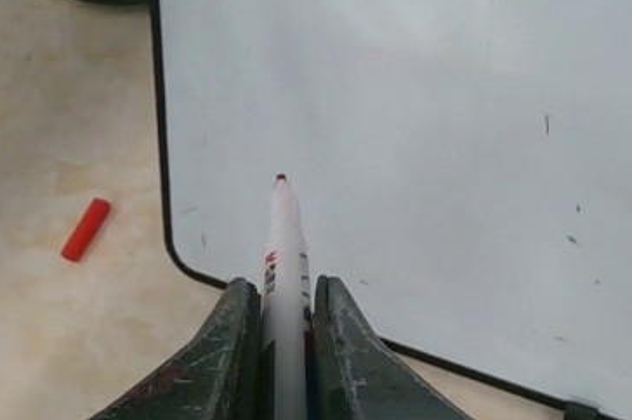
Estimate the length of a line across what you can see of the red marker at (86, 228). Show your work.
True span ~ 4.1 cm
Edges: (69, 258), (103, 200)
Apparent span = sqrt((103 - 69)**2 + (258 - 200)**2) = 67 px
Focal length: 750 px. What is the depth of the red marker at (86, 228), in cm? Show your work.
Depth = focal length * true span / apparent span = 750 * 4.1 / 67 = 45.9 cm
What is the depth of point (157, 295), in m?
0.433
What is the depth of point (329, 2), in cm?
30.9
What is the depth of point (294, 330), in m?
0.125
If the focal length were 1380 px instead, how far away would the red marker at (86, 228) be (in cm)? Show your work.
Depth = focal length * true span / apparent span = 1380 * 4.1 / 67 = 84.4 cm
